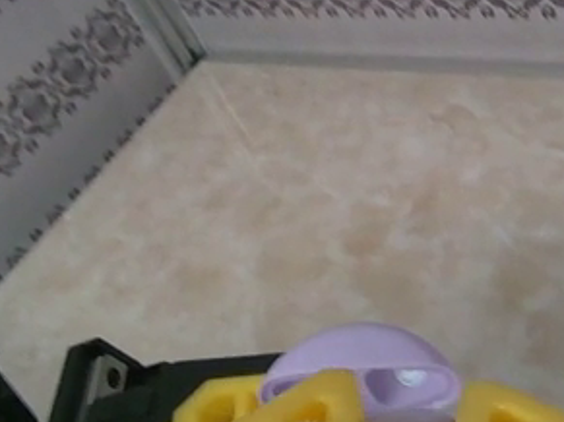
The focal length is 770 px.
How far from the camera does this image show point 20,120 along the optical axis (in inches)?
33.16

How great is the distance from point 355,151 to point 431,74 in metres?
0.112

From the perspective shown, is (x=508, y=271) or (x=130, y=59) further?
(x=130, y=59)

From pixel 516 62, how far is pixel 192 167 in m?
0.330

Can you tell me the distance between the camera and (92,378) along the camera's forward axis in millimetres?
237

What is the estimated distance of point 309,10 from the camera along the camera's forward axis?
2.626 feet

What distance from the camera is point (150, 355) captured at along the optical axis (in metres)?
0.623

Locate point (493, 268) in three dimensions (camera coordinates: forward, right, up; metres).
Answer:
(0.530, 0.149, -0.041)

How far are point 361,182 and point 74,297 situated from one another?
0.271m

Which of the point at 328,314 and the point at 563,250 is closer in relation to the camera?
the point at 563,250

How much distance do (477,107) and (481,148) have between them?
53 mm

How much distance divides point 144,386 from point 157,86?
0.761m

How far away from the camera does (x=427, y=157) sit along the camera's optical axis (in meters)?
0.635

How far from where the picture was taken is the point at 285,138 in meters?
0.741

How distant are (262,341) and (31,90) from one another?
1.393ft

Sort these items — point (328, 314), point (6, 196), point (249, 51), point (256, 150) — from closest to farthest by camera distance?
1. point (328, 314)
2. point (256, 150)
3. point (6, 196)
4. point (249, 51)

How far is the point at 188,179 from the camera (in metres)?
0.762

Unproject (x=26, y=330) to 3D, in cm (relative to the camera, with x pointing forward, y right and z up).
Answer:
(71.1, -21.6, -10.0)

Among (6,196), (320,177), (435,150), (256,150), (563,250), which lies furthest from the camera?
(6,196)

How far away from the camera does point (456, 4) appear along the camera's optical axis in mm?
680

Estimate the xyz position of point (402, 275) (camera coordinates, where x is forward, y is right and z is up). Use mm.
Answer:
(563, 89, -48)

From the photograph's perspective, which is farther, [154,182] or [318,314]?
[154,182]

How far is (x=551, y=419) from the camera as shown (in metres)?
0.079
